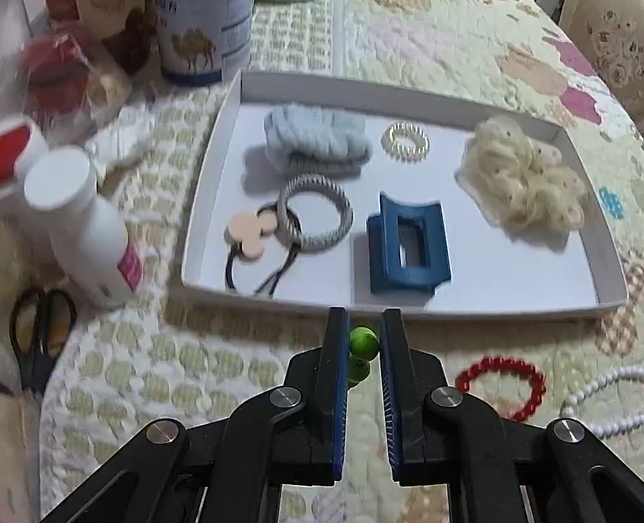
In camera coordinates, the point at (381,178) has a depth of 12.5 inches.
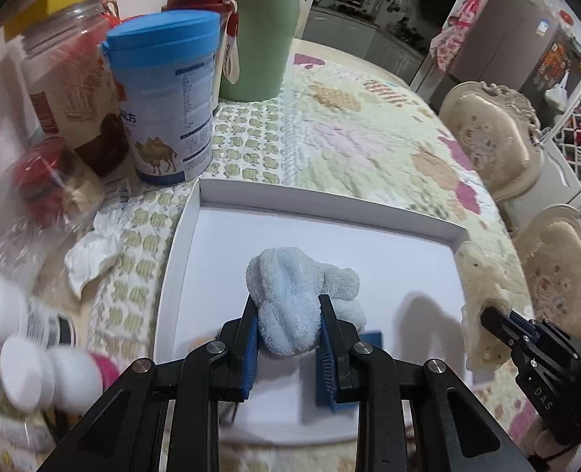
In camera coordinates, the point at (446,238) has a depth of 11.4 inches.
